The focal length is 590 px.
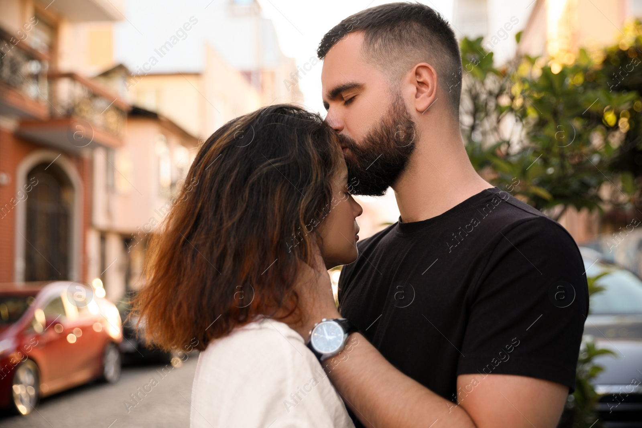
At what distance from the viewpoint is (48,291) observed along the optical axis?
329 inches

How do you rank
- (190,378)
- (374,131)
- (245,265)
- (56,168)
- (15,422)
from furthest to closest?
1. (56,168)
2. (190,378)
3. (15,422)
4. (374,131)
5. (245,265)

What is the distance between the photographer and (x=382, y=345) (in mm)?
1819

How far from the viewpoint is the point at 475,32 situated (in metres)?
31.8

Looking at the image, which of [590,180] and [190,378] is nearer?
[590,180]

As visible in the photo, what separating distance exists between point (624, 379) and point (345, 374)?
3.81 meters

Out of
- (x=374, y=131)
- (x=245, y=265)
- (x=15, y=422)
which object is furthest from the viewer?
(x=15, y=422)

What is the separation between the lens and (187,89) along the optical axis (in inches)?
1014

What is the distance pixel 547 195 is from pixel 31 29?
537 inches

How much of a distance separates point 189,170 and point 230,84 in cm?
2743

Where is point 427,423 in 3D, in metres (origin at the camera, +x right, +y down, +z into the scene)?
(0.26, 0.50, 1.41)

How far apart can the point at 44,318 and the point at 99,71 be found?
15997 mm

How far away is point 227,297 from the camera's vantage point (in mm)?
1512

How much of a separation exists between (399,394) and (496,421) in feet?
0.77

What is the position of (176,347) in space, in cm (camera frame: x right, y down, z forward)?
(-41, 38, 164)

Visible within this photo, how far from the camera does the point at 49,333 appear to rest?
26.1 ft

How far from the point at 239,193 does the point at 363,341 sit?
0.54m

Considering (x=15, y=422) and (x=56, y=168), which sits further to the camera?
(x=56, y=168)

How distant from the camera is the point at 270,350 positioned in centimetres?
143

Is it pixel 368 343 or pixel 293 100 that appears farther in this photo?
pixel 293 100

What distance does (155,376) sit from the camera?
11070 millimetres

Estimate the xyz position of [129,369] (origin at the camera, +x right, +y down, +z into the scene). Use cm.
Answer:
(-404, 329, 1238)

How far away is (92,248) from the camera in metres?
17.0
